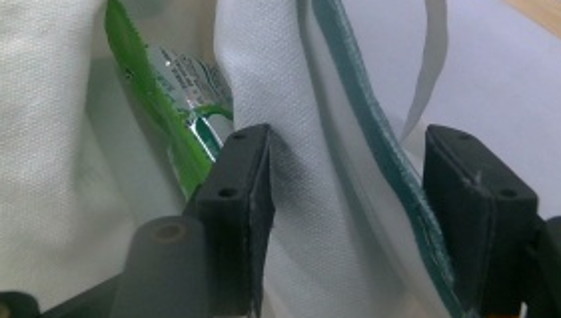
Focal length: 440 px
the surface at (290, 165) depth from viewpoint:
4 inches
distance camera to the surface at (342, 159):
4 inches
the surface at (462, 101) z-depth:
12 inches
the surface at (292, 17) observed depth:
4 inches
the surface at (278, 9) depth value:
4 inches
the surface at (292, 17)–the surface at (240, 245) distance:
2 inches
